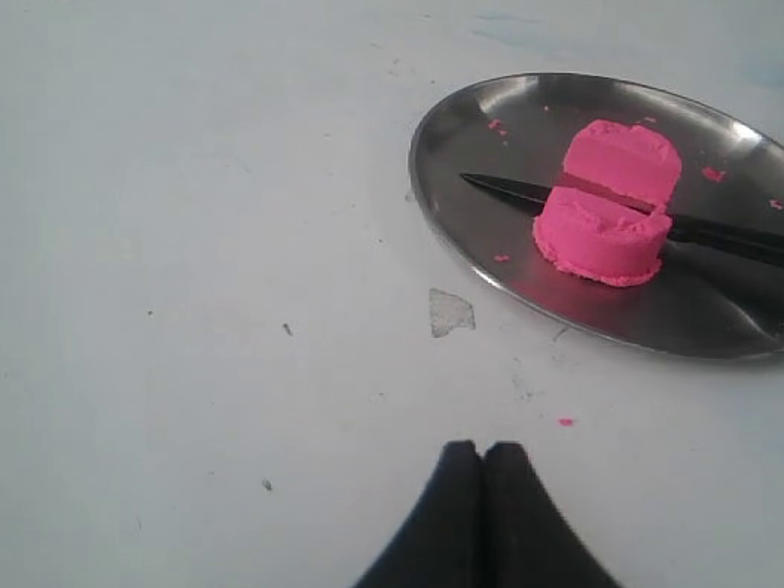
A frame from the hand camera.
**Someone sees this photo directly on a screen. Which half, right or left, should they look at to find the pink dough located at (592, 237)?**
right

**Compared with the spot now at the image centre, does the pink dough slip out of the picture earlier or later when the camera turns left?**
earlier

